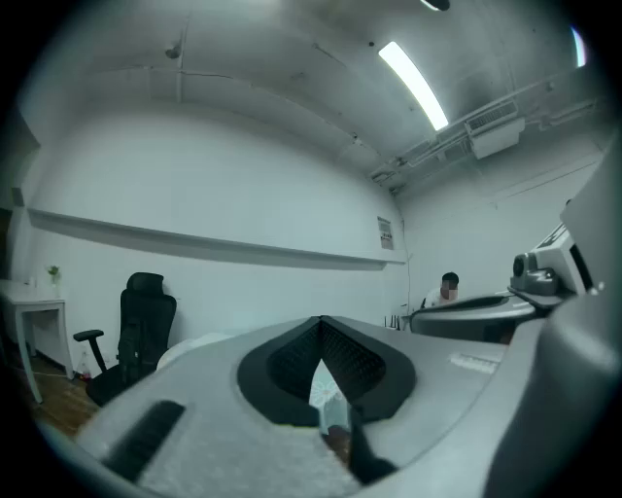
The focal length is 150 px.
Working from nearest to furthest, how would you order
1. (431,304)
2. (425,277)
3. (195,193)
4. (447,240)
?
(195,193), (431,304), (447,240), (425,277)

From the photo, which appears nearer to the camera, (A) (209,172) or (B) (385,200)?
(A) (209,172)

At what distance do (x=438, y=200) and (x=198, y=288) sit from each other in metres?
3.677

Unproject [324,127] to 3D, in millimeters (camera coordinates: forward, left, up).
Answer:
(1634, -148, 1605)

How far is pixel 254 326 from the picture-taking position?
1187 mm

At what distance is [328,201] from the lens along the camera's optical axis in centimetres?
178.2

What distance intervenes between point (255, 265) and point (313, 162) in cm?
148.1

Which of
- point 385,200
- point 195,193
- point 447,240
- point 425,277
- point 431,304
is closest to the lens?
point 195,193

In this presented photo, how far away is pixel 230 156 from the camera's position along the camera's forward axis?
1220mm

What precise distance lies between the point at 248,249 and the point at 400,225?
289.8cm

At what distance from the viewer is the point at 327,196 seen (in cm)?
178.2

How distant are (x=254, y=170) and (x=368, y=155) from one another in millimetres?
1805

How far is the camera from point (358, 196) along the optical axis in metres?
2.145

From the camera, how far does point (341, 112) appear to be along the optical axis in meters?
1.400

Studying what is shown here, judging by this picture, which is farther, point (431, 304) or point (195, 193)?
point (431, 304)

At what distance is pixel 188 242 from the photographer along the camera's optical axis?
1041mm

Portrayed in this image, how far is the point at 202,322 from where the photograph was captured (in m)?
0.974

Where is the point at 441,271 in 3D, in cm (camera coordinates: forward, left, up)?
(201.7, -219.6, -40.8)

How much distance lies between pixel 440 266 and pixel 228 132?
11.798ft

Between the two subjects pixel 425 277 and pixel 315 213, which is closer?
pixel 315 213

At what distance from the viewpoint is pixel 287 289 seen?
1.436 metres

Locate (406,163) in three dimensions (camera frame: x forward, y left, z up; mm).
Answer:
(2062, -1606, 1445)

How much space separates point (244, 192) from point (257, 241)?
489 mm
